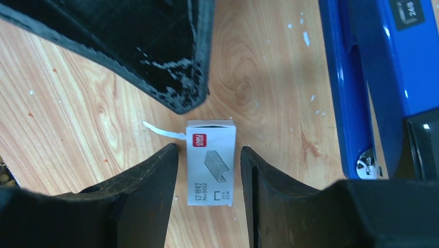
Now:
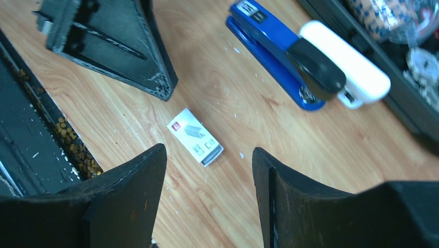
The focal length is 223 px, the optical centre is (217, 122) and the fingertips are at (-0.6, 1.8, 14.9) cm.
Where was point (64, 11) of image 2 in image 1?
out of view
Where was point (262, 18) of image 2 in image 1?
[413, 20]
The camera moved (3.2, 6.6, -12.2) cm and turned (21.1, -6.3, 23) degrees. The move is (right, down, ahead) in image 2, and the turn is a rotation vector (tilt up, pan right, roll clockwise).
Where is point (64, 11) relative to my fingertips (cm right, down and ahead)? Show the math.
Match in image 1: out of view, so can't triangulate
Depth by eye ~ 13.6 cm
Right of the camera = (x - centre x) * depth / focal length = (64 - 217) * 13.6 / 223 = -9.3 cm
Down from the camera = (y - centre y) * depth / focal length = (11 - 122) * 13.6 / 223 = -6.8 cm
Offset = (right, down, depth) - fingertips = (-9.3, -6.8, 13.6) - (-0.6, 1.8, 14.9) = (-8.7, -8.6, -1.3) cm
Between the fingers? no
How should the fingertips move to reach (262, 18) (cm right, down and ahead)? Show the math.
Match in image 1: (413, 20)
Lens distortion: small
Corrected for the turn = (413, 20) rotated by (-21.1, 6.3, -23) degrees = (387, 35)
Parallax in x = 387 - 262 = 125 px
Pixels from centre = 387 - 217 = 170 px
Depth = (focal length * move right - pixels from centre * move ahead) / parallax = (223 * 3.2 - 170 * (-12.2)) / 125 = (713.6 - (-2074)) / 125 = 2787.6 / 125 = 22.3 cm
Right of the camera = (x - centre x) * depth / focal length = (262 - 217) * 22.3 / 223 = 4.5 cm
Down from the camera = (y - centre y) * depth / focal length = (18 - 122) * 22.3 / 223 = -10.4 cm
Offset = (right, down, depth) - fingertips = (4.5, -10.4, 22.3) - (-0.6, 1.8, 14.9) = (5.1, -12.2, 7.4) cm
Between the fingers? no
